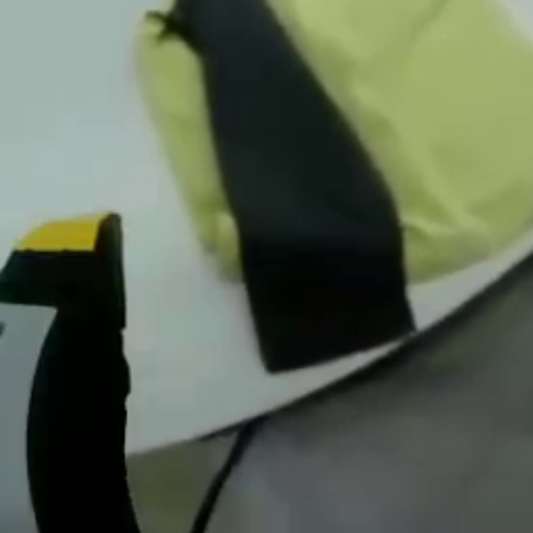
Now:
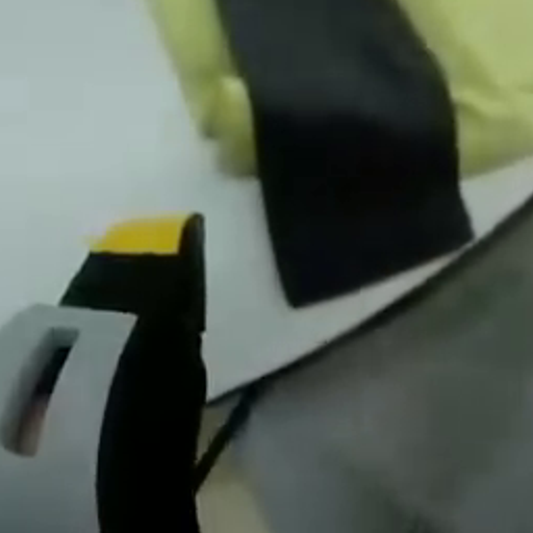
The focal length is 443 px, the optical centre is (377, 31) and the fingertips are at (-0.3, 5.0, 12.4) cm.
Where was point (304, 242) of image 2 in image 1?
[280, 329]
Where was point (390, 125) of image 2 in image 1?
[348, 250]
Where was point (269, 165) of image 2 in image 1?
[253, 276]
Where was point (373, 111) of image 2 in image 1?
[335, 240]
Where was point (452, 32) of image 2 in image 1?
[410, 165]
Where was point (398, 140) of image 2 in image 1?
[354, 260]
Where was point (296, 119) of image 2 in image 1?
[272, 245]
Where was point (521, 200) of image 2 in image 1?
[469, 296]
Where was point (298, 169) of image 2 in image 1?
[276, 279]
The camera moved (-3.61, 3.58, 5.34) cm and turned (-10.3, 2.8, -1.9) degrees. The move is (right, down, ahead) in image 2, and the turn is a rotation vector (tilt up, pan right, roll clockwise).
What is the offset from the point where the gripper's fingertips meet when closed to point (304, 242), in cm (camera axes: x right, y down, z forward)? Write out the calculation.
Same point in image 1: (280, 329)
Lens distortion: too large to triangulate
Estimated depth ~ 15.1 cm
Right of the camera ~ -2.7 cm
Down from the camera ~ 7.9 cm
From the fingertips = (right, down, depth) - fingertips = (-2.7, 7.9, 15.1) - (-0.3, 5.0, 12.4) = (-2.4, 2.9, 2.7) cm
Between the fingers? no
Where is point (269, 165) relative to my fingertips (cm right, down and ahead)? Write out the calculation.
Same point in image 1: (253, 276)
Lens distortion: too large to triangulate
Estimated depth ~ 15.4 cm
Right of the camera ~ -4.0 cm
Down from the camera ~ 4.9 cm
From the fingertips = (right, down, depth) - fingertips = (-4.0, 4.9, 15.4) - (-0.3, 5.0, 12.4) = (-3.7, -0.1, 3.0) cm
Between the fingers? no
